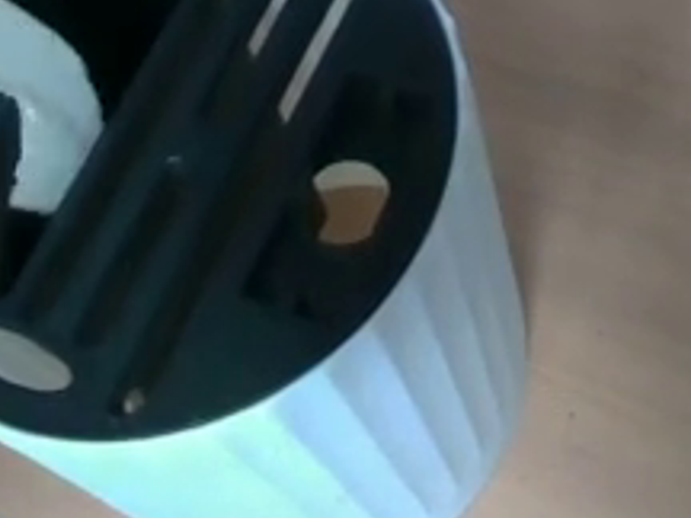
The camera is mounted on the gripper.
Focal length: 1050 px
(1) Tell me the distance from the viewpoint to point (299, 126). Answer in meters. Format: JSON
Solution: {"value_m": 0.241}
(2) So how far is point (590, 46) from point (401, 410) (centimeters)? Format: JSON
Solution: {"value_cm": 25.5}
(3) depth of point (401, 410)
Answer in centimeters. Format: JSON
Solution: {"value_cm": 27.1}
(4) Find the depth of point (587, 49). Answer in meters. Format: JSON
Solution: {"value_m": 0.465}
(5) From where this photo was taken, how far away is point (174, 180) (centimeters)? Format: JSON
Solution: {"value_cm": 24.6}
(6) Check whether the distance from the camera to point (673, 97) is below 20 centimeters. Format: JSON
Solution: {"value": false}
